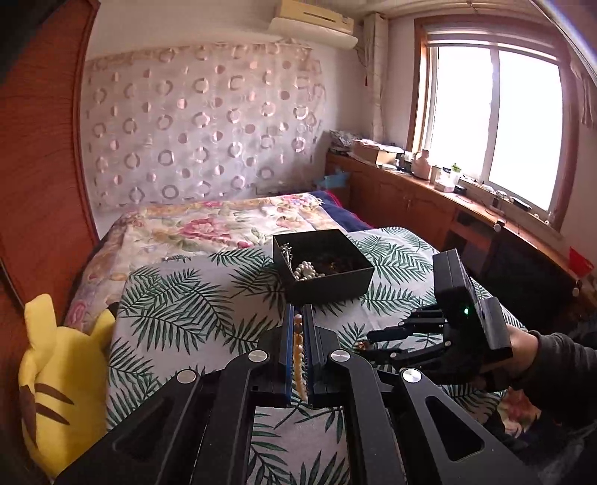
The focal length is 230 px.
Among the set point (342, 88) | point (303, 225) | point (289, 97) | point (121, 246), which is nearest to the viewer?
point (121, 246)

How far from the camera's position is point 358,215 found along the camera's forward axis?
6.668 feet

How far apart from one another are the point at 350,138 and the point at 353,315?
7.164 ft

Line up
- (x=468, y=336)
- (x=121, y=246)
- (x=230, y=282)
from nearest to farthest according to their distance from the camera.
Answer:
1. (x=468, y=336)
2. (x=230, y=282)
3. (x=121, y=246)

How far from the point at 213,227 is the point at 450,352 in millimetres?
1170

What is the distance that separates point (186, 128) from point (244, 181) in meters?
0.78

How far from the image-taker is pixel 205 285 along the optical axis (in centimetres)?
35.9

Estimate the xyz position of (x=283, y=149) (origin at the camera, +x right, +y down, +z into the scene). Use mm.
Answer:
(-147, -1017, 2068)

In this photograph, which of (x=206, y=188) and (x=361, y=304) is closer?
(x=361, y=304)

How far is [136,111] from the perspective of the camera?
1.29 m

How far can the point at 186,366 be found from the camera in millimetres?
231

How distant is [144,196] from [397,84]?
263.1cm

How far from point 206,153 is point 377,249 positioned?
1867 mm

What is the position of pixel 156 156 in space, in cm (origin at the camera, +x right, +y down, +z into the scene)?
(-123.6, -85.2, 159.4)

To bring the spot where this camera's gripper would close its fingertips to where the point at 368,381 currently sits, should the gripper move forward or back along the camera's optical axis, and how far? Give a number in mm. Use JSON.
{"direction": "back", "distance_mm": 69}

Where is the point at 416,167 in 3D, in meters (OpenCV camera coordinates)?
(0.962, -0.705, 1.593)

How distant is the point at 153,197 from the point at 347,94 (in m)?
2.22

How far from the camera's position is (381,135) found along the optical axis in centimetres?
197.5

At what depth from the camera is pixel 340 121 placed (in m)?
2.15

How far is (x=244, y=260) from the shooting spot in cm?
42.6

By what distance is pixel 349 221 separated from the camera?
1317 millimetres

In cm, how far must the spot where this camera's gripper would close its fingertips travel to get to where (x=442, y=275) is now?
13.9

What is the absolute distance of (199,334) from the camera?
27.6 centimetres

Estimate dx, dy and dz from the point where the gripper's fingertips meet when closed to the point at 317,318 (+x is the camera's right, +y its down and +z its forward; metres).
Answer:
(0.028, 0.058, 0.189)

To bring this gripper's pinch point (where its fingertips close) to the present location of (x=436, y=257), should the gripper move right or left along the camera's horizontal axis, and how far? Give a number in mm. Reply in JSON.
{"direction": "right", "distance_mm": 144}

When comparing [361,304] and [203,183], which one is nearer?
[361,304]

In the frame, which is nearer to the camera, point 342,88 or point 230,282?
point 230,282
